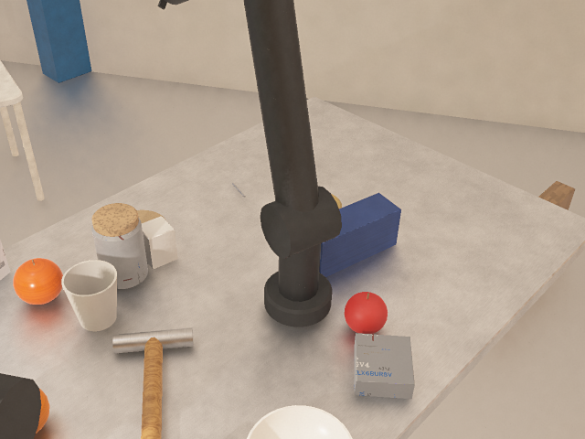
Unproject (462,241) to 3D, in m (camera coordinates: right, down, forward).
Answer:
(0.294, 0.039, 1.170)

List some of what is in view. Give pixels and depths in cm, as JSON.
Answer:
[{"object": "cup", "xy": [90, 282], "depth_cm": 100.3}]

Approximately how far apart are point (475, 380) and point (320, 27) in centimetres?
185.4

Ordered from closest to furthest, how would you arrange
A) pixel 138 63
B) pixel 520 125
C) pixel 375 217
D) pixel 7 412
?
pixel 7 412 < pixel 375 217 < pixel 520 125 < pixel 138 63

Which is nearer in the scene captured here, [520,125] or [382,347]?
[382,347]

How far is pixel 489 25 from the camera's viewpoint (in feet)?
9.86

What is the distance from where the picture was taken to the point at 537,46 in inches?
118.63

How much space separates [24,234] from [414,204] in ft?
5.78

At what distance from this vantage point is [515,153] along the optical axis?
3.05m

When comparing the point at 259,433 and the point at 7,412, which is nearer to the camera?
the point at 7,412

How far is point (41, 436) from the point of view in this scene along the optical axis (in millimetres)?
846

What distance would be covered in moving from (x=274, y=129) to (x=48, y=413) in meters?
0.46

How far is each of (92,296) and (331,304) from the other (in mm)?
355

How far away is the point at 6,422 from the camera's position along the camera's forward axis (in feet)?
2.16

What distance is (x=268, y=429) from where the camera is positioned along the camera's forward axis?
0.84m

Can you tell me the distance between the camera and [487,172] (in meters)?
2.92

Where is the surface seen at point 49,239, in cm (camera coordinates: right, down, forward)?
(-41.4, 3.4, 115.2)

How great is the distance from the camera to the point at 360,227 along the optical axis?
3.522ft
